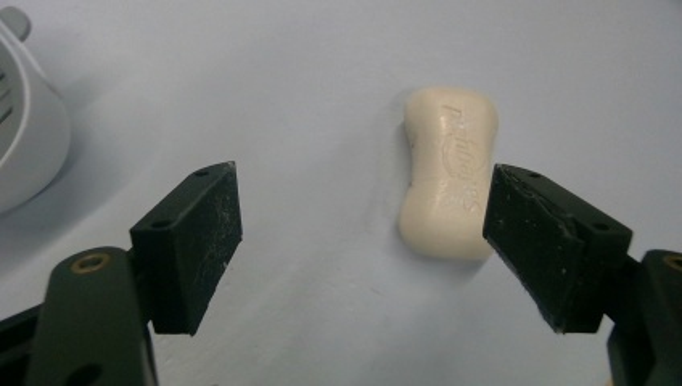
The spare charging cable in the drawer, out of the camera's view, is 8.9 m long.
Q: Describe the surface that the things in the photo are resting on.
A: They are resting on a plain, smooth, whitish surface.
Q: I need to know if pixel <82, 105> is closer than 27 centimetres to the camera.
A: yes
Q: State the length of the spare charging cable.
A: The spare charging cable is 8.9 m long.
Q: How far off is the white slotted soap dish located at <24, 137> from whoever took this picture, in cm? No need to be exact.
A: About 14 centimetres from the camera.
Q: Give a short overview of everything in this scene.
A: A cream-coloured bar of soap with a narrowed middle lies to the right of centre, close to one of two dark gripper jaws. Part of a white container with slots shows at the left edge.
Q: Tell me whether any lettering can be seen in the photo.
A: Yes, there is some.
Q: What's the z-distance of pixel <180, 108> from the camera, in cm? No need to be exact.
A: Around 20 centimetres.
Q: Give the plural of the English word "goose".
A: The plural of "goose" is "geese".
